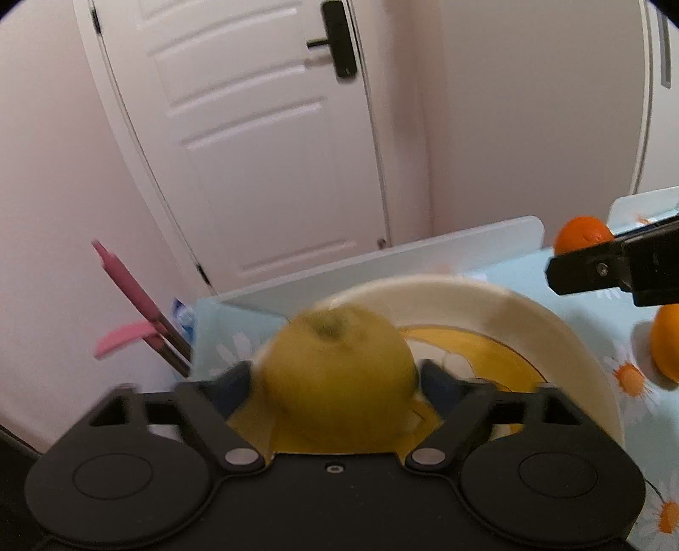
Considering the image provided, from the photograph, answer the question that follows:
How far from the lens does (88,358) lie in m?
0.54

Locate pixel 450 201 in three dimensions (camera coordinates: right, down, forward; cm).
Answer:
(39.5, -32.5, 102.3)

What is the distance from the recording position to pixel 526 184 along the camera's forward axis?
1.912 feet

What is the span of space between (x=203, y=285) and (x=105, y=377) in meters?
0.69

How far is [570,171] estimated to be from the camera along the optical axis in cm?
42.8

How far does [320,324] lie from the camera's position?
0.444ft

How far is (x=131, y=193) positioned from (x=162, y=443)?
1.08m

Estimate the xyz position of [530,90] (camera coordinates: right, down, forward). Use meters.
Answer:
(0.375, -0.398, 0.433)

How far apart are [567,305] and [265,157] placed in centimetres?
97.6

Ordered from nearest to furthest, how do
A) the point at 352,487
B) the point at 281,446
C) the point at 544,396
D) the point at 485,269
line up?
the point at 352,487, the point at 544,396, the point at 281,446, the point at 485,269

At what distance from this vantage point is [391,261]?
210 millimetres

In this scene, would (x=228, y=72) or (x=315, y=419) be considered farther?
(x=228, y=72)

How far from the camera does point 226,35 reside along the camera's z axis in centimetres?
65.6

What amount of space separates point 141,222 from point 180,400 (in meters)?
1.05

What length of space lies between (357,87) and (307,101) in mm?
165

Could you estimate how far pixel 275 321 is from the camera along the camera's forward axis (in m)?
0.22

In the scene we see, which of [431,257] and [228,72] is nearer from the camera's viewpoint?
[431,257]

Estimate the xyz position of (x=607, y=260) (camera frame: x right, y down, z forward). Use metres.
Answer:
(0.105, -0.014, 0.089)

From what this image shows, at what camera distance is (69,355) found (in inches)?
18.94

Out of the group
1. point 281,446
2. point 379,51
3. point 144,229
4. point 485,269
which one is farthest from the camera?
point 144,229

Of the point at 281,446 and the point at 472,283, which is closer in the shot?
the point at 281,446

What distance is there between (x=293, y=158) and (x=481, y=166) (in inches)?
23.28

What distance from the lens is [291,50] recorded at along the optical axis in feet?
2.40
